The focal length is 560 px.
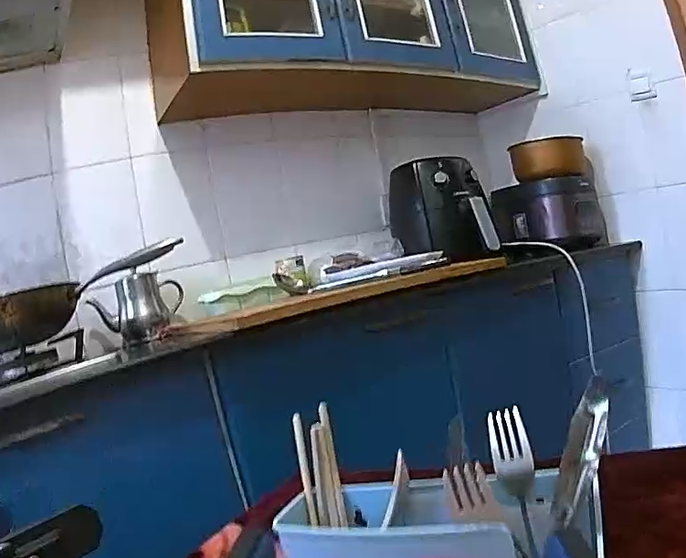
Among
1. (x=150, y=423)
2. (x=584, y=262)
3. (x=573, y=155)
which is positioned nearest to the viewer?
(x=150, y=423)

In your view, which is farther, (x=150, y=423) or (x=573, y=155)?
(x=573, y=155)

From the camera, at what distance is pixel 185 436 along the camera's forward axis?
2.630 ft

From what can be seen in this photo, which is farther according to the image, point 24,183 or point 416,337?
point 24,183

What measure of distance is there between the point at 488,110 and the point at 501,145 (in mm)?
136

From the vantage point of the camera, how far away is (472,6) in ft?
4.978

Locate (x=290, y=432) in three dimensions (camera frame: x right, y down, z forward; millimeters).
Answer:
(-87, 248, 889)

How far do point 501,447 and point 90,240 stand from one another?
45.66 inches

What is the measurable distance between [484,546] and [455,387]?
0.846m

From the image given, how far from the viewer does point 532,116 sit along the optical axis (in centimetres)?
172.2

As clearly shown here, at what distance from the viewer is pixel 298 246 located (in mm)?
1497

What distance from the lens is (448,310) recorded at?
1.089 meters

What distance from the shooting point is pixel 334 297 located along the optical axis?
0.911 meters

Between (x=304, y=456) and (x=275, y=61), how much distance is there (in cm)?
101.3

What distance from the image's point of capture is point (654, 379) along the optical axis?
1474mm

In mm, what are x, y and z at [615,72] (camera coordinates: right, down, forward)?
(762, -645, 1435)

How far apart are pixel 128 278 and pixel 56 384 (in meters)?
0.517

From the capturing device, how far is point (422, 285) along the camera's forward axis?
40.85 inches

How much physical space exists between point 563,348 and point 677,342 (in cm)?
44.3

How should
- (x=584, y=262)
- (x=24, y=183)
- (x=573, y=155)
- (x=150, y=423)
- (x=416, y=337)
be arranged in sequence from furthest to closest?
(x=573, y=155), (x=584, y=262), (x=24, y=183), (x=416, y=337), (x=150, y=423)

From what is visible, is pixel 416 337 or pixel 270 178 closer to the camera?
pixel 416 337

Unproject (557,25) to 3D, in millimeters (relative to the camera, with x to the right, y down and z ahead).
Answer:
(638, -839, 1563)

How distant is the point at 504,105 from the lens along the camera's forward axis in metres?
1.804
